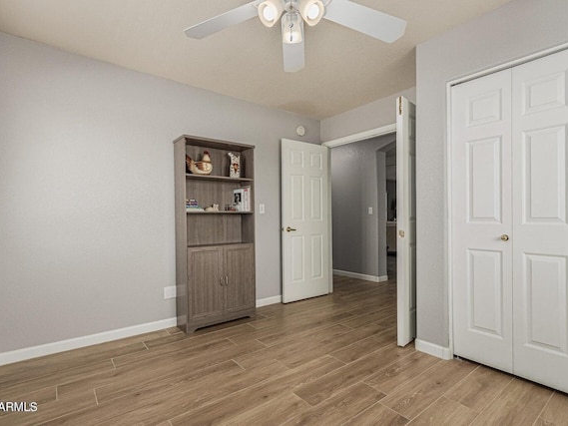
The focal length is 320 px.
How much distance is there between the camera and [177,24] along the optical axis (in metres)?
2.35

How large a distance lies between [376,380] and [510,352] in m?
0.95

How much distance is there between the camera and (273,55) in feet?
9.24

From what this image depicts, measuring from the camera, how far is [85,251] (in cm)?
281

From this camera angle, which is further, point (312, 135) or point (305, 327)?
point (312, 135)

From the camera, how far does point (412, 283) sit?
2.88m

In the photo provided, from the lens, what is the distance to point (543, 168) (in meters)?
2.03

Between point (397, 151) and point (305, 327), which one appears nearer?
point (397, 151)

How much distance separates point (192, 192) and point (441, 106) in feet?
8.28

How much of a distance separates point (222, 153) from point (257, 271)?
4.94ft

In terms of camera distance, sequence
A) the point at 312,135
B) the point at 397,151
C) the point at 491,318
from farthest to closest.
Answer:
the point at 312,135
the point at 397,151
the point at 491,318

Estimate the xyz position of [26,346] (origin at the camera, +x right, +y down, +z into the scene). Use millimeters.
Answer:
(-2061, 1071, 2557)

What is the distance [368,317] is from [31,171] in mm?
3445

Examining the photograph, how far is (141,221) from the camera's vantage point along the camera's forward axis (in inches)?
123

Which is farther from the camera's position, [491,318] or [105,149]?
[105,149]

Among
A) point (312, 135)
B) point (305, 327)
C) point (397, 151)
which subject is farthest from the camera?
point (312, 135)

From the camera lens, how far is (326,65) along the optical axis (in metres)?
3.00

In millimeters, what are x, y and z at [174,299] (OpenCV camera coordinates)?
(-1145, 906, 3326)

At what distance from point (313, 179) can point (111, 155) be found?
2507 millimetres

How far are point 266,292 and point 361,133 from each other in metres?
2.40

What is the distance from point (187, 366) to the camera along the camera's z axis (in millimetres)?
2406

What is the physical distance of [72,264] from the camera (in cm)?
275

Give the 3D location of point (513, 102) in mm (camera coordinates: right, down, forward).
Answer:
(1550, -748, 2141)
